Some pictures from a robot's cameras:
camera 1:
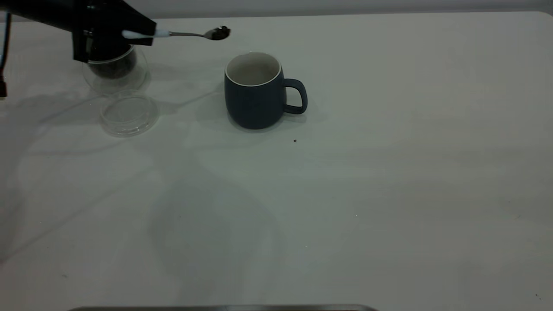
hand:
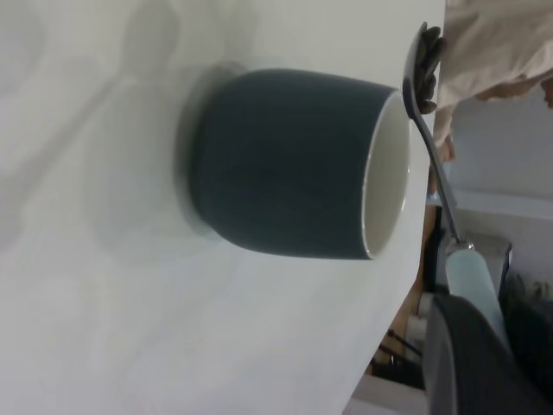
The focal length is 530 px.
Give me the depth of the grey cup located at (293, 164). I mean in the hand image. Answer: Around 0.238 m.
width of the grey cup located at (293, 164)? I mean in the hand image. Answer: Around 0.117 m.
